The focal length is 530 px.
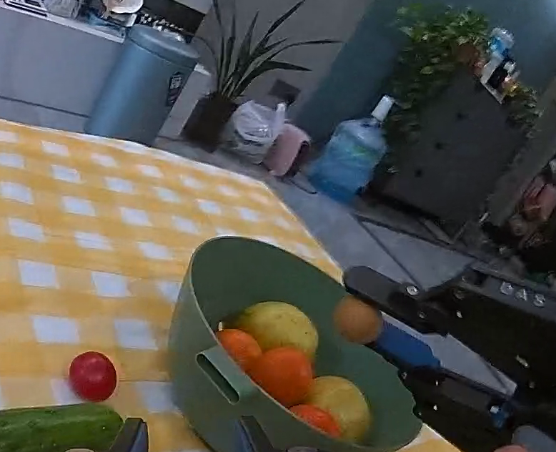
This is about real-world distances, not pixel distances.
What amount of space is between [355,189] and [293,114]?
49.2 centimetres

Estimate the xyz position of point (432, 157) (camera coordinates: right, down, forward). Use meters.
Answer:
(0.926, -0.421, 3.101)

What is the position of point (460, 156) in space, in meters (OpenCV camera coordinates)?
(1.161, -0.458, 3.253)

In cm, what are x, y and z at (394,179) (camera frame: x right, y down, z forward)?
(67.2, -27.9, 305.0)

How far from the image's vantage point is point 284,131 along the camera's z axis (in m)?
2.374

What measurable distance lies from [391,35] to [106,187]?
2499 millimetres

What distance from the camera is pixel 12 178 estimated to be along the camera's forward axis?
445 mm

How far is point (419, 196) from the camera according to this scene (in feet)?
10.726

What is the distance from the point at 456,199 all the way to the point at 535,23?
1.439 metres

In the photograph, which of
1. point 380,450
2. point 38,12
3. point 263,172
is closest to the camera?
point 380,450

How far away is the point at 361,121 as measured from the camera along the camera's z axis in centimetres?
264.8

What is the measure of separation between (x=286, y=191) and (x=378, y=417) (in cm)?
202.9

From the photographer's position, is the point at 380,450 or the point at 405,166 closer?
the point at 380,450

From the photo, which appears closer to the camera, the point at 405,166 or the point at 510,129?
the point at 405,166

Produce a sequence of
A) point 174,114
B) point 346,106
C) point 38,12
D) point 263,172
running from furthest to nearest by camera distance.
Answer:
1. point 346,106
2. point 263,172
3. point 174,114
4. point 38,12

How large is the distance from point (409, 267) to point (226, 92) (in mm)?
1189

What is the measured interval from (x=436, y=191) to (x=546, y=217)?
2422mm

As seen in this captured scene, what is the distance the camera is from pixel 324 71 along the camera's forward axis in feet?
8.615

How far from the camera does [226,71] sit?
2.155 metres

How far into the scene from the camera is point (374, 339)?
28.0 centimetres

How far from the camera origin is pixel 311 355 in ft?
1.280

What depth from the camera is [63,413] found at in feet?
0.760
